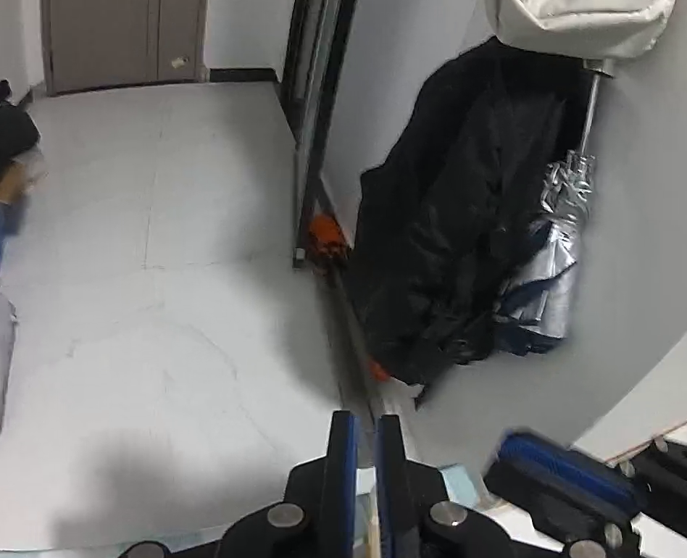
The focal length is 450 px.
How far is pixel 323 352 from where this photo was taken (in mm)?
990

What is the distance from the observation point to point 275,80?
217.9 centimetres

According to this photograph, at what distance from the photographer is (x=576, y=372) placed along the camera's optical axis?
1.494 feet

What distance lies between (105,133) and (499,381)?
171.7cm

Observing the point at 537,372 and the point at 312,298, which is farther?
the point at 312,298

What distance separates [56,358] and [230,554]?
3.276ft

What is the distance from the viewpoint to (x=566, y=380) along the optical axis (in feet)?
1.540

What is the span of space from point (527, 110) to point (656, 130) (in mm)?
127

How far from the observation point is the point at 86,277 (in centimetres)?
102.0

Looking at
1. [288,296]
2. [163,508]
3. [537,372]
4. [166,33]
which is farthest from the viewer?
[166,33]

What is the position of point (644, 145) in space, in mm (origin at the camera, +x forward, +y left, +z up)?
(342, -283, 135)

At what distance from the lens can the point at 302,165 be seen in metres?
1.183

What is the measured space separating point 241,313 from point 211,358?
0.473 feet

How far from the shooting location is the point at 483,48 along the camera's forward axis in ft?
1.419

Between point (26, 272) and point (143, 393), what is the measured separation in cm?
54.5

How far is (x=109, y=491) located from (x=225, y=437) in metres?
0.256

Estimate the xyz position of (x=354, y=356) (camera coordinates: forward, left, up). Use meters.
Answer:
(0.981, -0.023, -0.171)

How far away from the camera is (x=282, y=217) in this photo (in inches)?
52.08

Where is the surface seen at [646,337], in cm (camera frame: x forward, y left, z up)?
(36.0, -29.4, -5.1)

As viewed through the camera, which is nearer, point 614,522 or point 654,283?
point 614,522

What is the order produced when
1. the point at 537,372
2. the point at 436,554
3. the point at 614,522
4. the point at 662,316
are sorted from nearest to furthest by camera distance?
the point at 436,554, the point at 614,522, the point at 662,316, the point at 537,372

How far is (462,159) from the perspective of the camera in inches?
15.64

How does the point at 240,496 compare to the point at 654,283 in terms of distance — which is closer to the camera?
the point at 654,283
